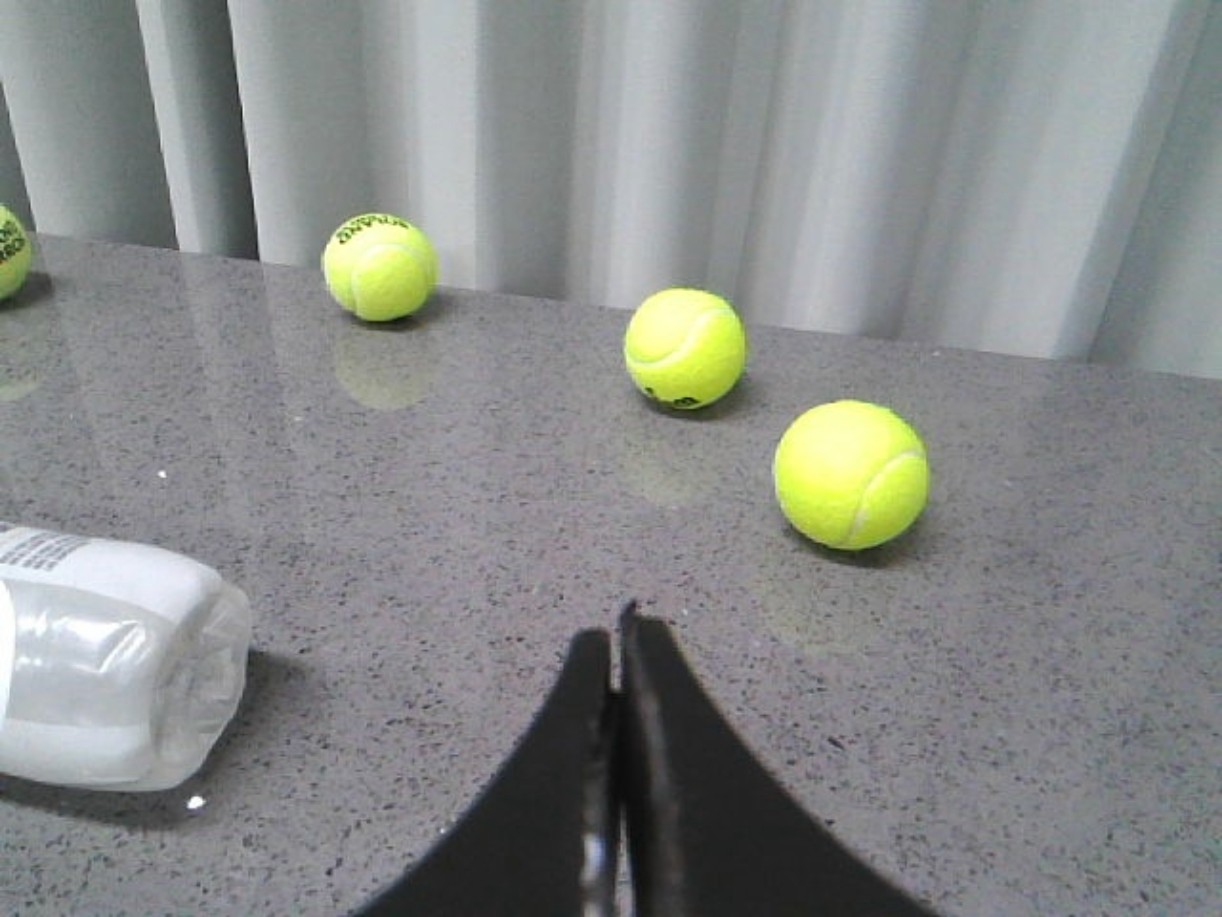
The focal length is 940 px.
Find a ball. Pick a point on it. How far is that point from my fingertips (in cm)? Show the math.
Where the fingertips would meet: pixel (629, 694), depth ~ 11.7 cm
Ball: pixel (850, 467), depth ~ 39.6 cm
Ahead = object depth - fingertip depth = 39.6 - 11.7 = 27.9 cm
Right of the fingertips ~ 10.0 cm
Down from the fingertips ~ -1.9 cm
Total distance = sqrt(ahead**2 + right**2 + down**2) = sqrt(27.9**2 + 10.0**2 + (-1.9)**2) = 29.7 cm
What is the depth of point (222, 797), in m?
0.299
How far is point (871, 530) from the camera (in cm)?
40.2
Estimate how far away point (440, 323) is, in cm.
61.0
